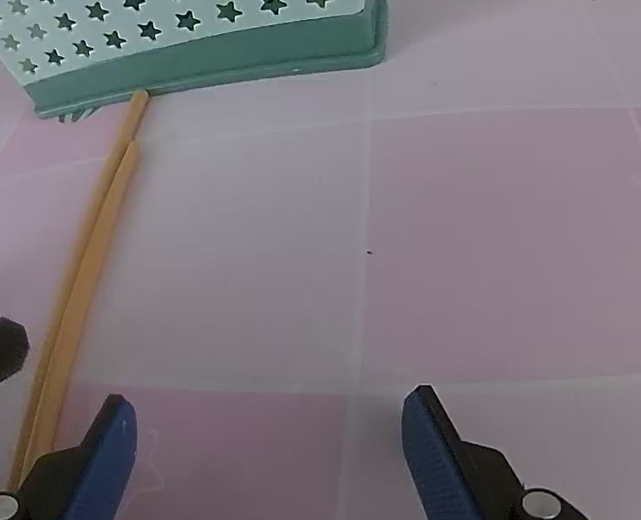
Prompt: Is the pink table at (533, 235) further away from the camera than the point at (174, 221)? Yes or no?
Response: no

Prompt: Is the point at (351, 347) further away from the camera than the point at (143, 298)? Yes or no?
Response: no

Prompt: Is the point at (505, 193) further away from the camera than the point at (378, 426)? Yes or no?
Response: yes

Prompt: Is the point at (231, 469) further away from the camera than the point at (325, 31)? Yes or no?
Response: no

